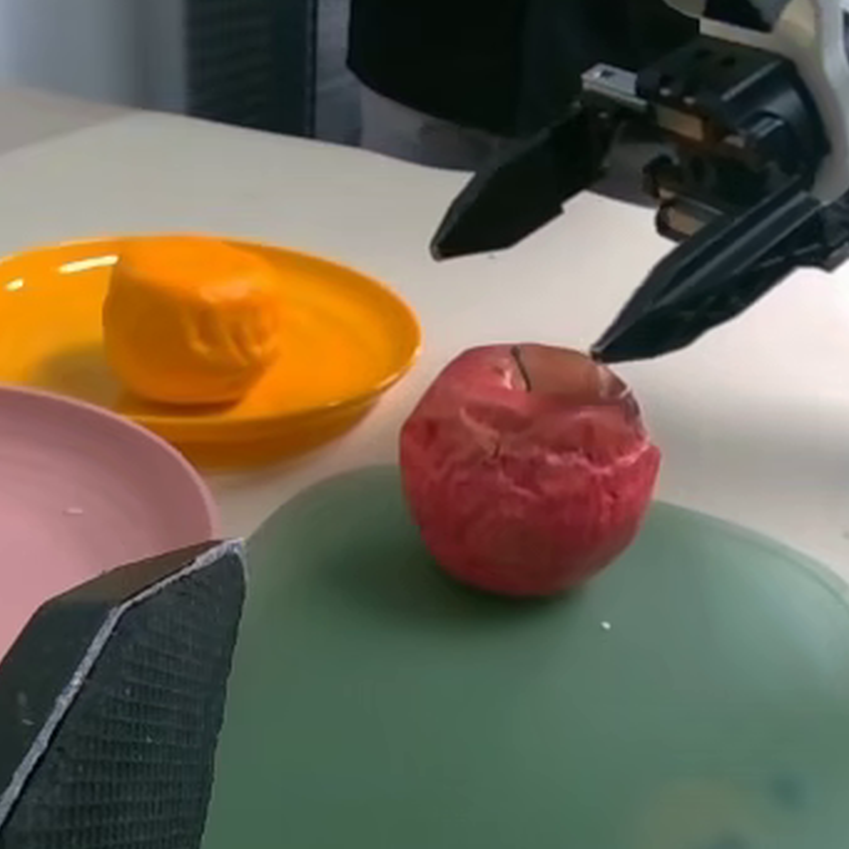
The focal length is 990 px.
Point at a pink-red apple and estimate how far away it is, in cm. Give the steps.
Location: (531, 461)
Endpoints: (475, 350), (579, 582)
Apparent span = √((579 − 475)² + (582 − 350)²) = 254 px
Real span ≈ 7.5 cm
Depth = focal length × real span / apparent span = 990 × 7.5 / 254 = 29.2 cm
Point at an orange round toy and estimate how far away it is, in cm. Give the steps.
Location: (192, 300)
Endpoints: (103, 321), (277, 321)
Apparent span = 277 − 103 = 174 px
Real span ≈ 6.2 cm
Depth = focal length × real span / apparent span = 990 × 6.2 / 174 = 35.3 cm
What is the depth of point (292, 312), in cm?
47.3
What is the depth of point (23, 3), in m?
0.908
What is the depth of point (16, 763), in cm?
6.0
